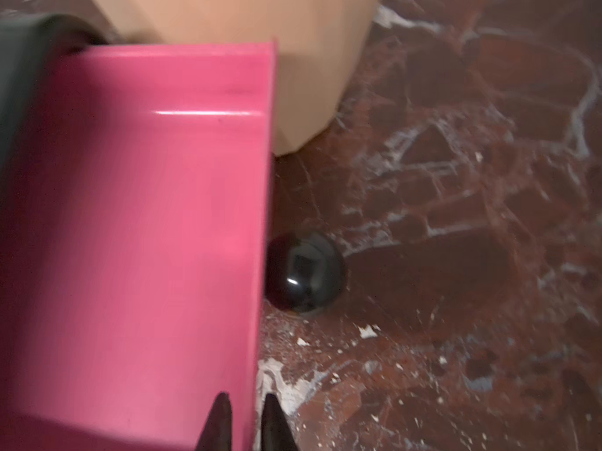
### If I drew a straight line from pixel <3, 136> to pixel <482, 421>, how long would it be (centimeters)?
Looks like 30.4 cm.

### How far away does pixel <3, 136> sit from the point where this was shot (centimeters)?
9.1 cm or so.

### If you stretched a string from pixel <351, 247> straight to pixel <590, 49>, how long would it be (centimeters)?
26.0 cm or so.

